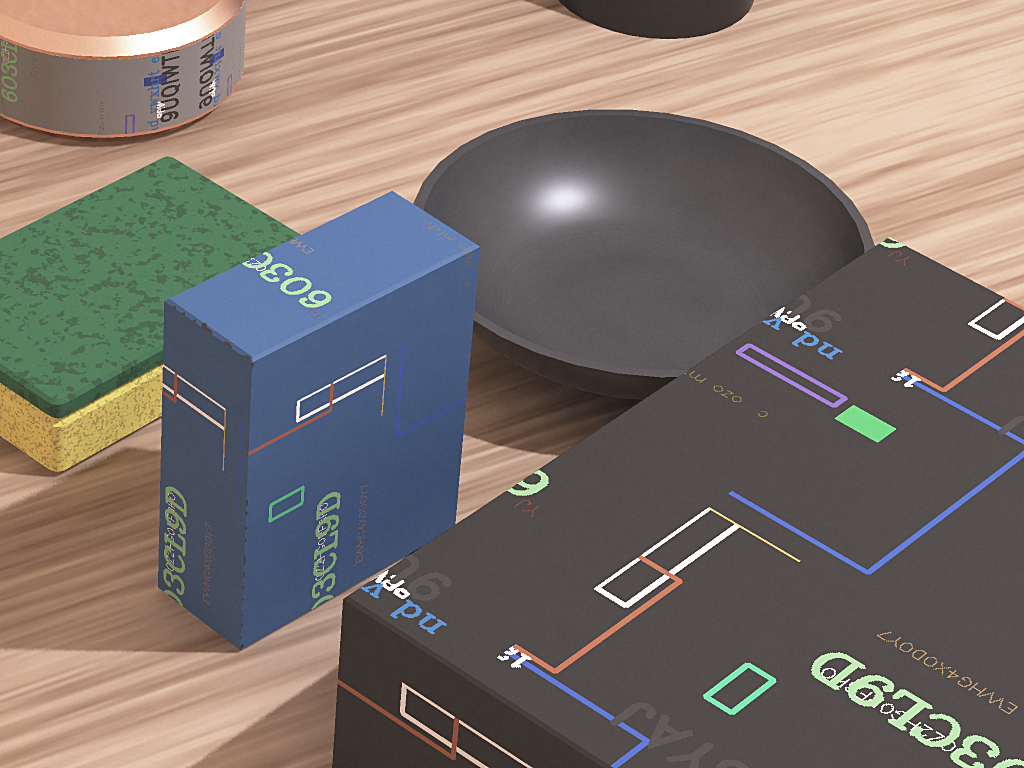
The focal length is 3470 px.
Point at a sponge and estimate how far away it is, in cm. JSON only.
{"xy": [109, 303], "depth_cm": 88.8}
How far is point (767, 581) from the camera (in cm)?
77.1
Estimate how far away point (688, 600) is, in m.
0.764
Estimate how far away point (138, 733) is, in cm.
79.7
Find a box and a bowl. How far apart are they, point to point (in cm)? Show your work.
Box: at (313, 415), depth ≈ 79.6 cm
Bowl: at (635, 240), depth ≈ 96.4 cm
Gap in the image plane ≈ 9.3 cm
Depth gap = 96.4 − 79.6 = 16.8 cm
Straight-line distance = √(gap in the image plane² + depth gap²) = √(9.3² + 16.8²) = 19.2 cm
